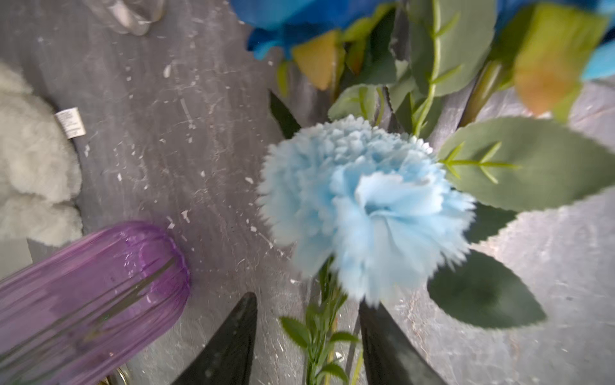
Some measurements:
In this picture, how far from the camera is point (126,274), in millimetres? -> 177 millimeters
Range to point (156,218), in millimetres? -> 210 millimeters
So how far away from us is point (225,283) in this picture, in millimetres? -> 195 millimeters
